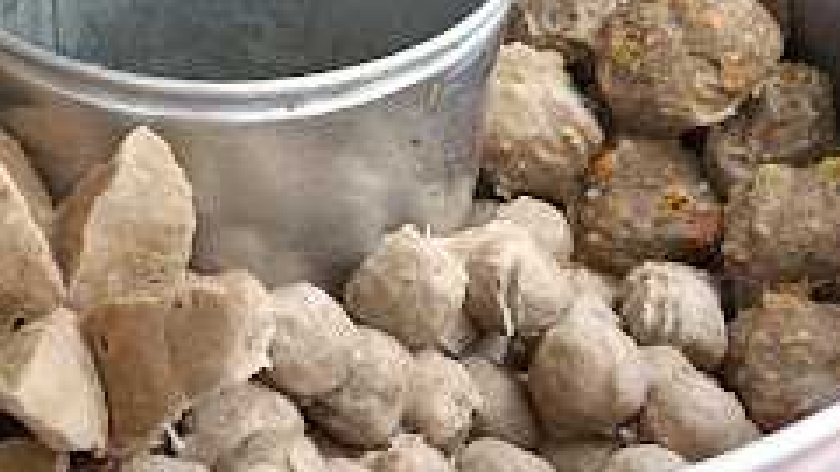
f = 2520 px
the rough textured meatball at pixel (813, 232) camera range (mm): 699
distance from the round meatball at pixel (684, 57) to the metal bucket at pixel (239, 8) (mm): 152
